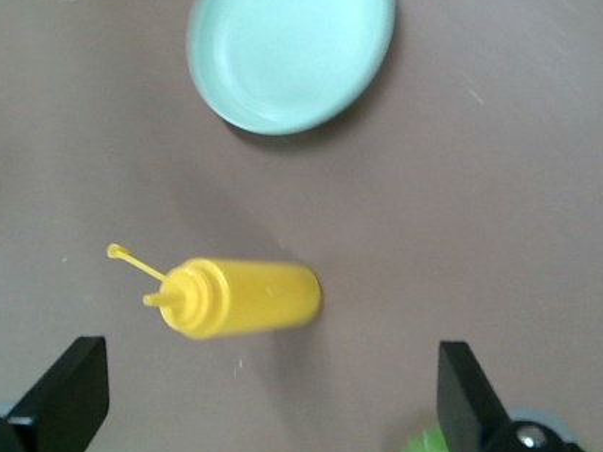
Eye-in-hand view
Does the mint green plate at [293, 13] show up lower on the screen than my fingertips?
No.
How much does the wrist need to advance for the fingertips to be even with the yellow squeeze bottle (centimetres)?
16.6
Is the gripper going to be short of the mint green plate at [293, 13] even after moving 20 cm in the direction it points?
Yes.
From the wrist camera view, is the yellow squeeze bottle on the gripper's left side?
Yes.
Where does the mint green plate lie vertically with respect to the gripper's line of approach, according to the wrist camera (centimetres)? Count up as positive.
14.1
